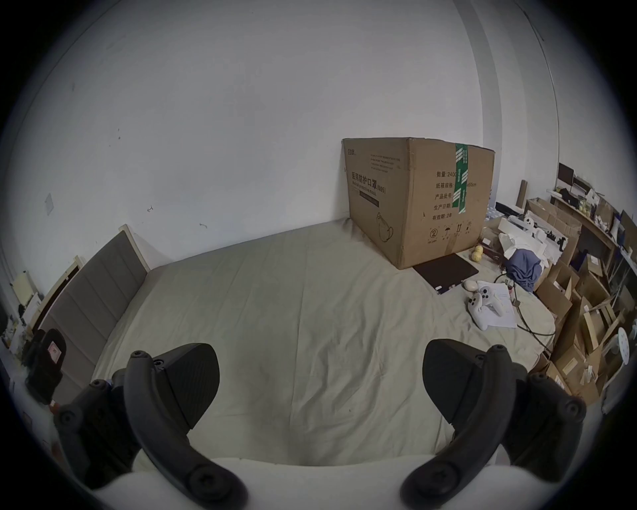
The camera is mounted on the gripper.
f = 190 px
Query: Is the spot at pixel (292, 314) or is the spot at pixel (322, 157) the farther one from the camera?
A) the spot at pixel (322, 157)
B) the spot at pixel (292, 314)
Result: A)
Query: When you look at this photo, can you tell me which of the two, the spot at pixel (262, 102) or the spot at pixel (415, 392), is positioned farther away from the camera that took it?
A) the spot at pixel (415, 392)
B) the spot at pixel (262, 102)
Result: B)
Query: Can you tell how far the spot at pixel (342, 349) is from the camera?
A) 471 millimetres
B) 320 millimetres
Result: A)
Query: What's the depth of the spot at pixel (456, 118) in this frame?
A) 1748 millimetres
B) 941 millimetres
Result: B)
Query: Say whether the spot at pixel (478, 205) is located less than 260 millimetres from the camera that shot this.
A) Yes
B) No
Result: B)
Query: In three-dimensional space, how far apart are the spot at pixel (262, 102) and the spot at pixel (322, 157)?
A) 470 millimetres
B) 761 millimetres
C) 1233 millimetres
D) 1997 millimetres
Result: A)
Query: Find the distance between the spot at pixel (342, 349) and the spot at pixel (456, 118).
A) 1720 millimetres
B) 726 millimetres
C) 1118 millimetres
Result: A)
